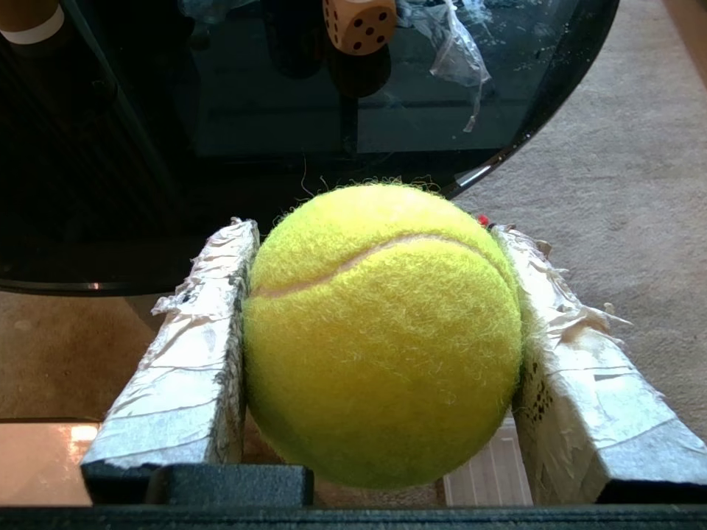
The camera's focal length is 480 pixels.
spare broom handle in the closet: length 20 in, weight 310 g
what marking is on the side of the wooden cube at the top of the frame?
It has dark round pips like a die.

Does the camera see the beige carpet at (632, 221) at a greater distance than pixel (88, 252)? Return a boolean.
True

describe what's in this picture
A gripper with worn, tape-wrapped fingers is holding a yellow-green tennis ball in front of a dark glossy table, with carpet on the floor below.

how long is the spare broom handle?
20 in

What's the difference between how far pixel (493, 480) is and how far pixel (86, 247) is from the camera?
Around 329 mm deeper.

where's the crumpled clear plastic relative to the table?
It's lying on top of the dark glossy table.

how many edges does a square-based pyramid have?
A square-based pyramid has 8 edges.

